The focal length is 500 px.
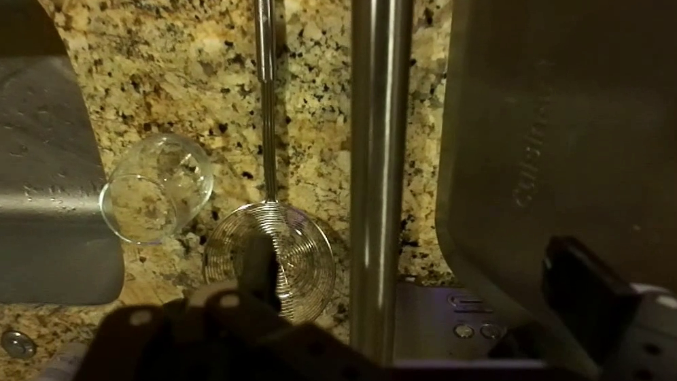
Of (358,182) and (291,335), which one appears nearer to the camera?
(291,335)

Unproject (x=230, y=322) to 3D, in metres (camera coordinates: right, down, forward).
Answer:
(-0.024, 0.029, 0.107)

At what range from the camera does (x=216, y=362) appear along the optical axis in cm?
11.4

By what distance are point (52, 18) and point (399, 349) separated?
445 mm

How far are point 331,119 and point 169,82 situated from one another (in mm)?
161

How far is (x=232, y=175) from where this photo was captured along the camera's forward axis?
1.696 ft

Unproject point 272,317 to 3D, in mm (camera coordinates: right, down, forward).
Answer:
(-14, 28, 108)

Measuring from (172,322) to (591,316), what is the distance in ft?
0.356

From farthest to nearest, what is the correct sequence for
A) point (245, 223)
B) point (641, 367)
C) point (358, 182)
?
1. point (245, 223)
2. point (358, 182)
3. point (641, 367)

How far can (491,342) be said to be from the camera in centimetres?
44.7

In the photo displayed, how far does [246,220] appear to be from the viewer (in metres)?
0.536

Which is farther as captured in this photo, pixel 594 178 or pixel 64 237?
pixel 64 237

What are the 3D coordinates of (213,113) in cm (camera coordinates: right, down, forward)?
(-12.3, -7.5, 49.1)

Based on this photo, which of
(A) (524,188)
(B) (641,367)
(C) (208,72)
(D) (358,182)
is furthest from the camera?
(C) (208,72)

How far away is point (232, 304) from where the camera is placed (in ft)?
0.369

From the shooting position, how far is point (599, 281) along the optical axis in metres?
0.132

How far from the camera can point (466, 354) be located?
0.436m

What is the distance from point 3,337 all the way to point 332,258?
47.6cm

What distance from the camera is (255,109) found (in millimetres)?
485

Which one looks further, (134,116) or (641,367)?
(134,116)

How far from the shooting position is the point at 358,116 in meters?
0.174

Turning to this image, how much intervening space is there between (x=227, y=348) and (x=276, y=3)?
1.279 feet

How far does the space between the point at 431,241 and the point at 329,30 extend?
0.237 m
